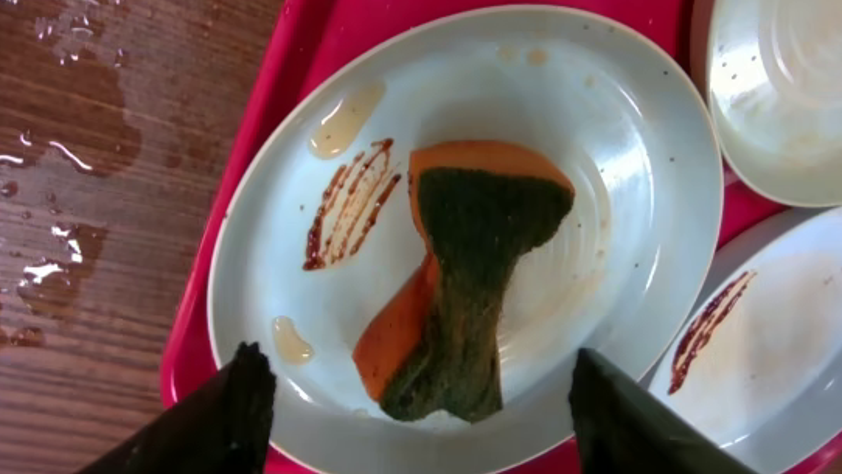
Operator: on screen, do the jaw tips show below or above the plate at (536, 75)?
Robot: below
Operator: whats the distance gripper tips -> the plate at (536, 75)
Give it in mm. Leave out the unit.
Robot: 108
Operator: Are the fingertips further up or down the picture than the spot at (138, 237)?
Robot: down
